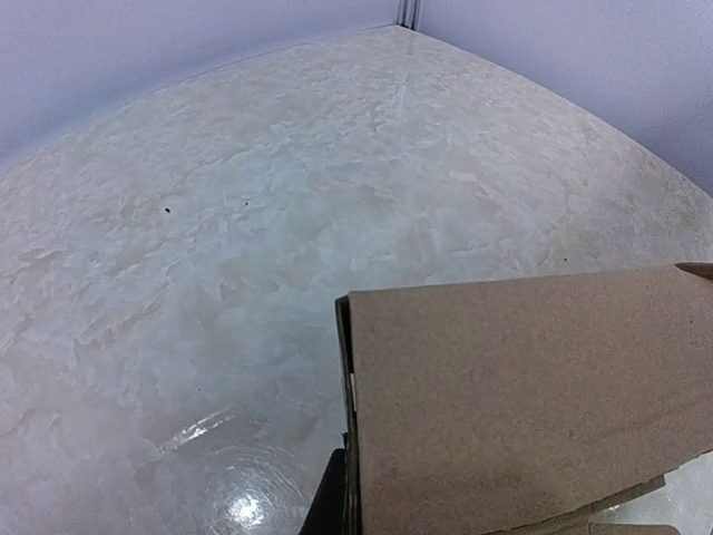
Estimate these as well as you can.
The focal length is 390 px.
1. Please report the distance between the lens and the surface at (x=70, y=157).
Relative to the camera, the surface at (x=70, y=157) sits at a depth of 339 mm.
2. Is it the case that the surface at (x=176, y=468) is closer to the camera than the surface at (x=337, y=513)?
No.
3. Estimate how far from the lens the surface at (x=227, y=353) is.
The estimated depth of the surface at (x=227, y=353) from the camera is 218 mm.
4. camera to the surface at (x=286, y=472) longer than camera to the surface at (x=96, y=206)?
No.
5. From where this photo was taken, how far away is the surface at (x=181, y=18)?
The surface at (x=181, y=18) sits 417 mm from the camera.
